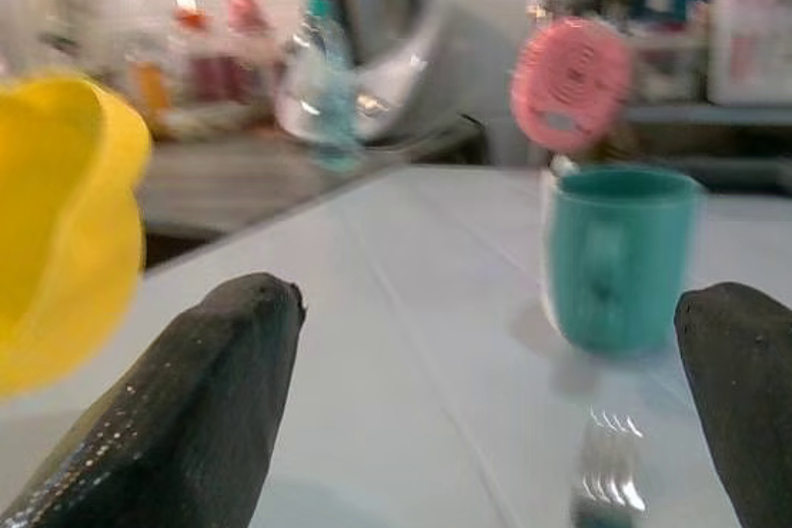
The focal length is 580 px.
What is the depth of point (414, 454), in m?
0.258
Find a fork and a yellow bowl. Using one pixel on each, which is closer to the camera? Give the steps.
Fork: pixel (607, 503), depth ≈ 22.6 cm
Yellow bowl: pixel (62, 310), depth ≈ 16.7 cm
Depths: 16.7 < 22.6
Closer: yellow bowl
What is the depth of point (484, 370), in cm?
32.0
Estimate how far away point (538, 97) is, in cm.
69.1
